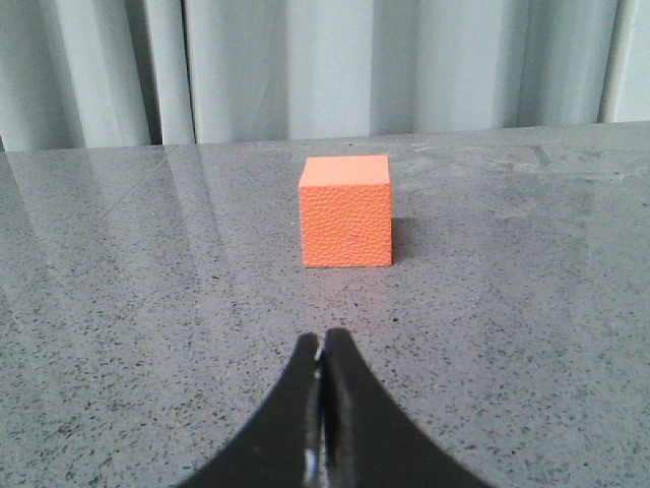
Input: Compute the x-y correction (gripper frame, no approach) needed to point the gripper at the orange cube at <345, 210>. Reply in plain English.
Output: The sideways and vertical offset from the gripper's axis to the orange cube at <345, 210> is 1.1cm right and 3.0cm down.
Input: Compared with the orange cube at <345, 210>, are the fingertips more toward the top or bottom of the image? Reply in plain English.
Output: The fingertips are nearer the bottom of the image than the orange cube at <345, 210>.
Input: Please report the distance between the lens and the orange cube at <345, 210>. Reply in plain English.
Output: The distance between the lens and the orange cube at <345, 210> is 32.4cm.
